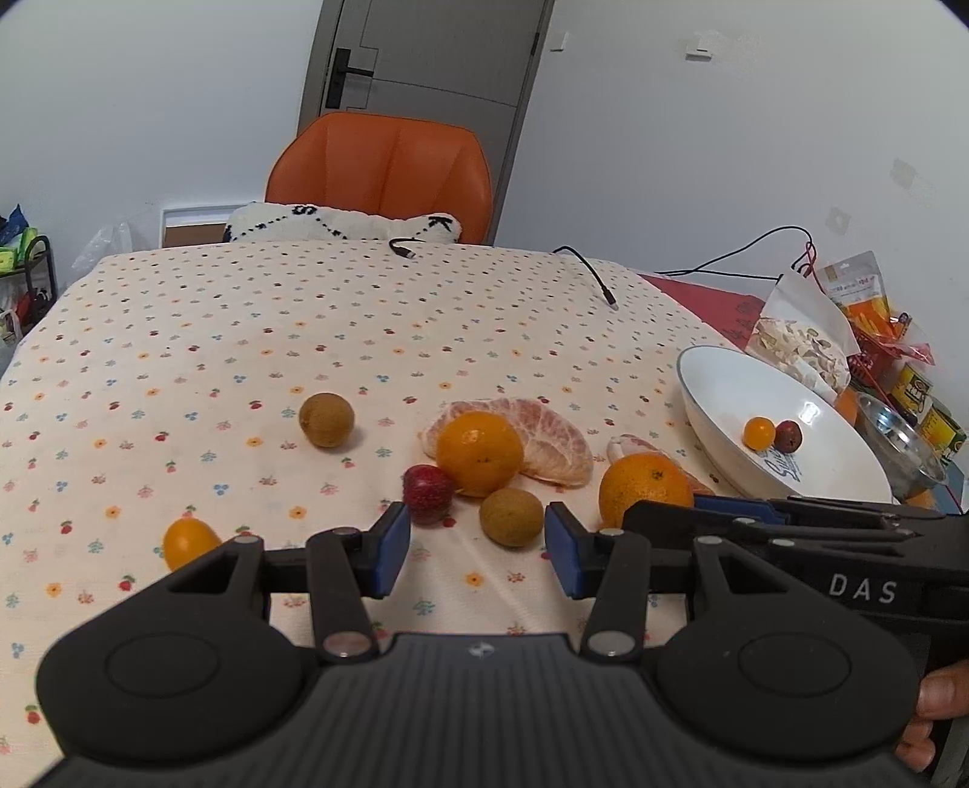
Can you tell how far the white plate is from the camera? roughly 13.5in
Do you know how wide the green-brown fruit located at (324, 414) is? roughly 1.1in
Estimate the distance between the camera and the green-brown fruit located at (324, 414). roughly 8.1in
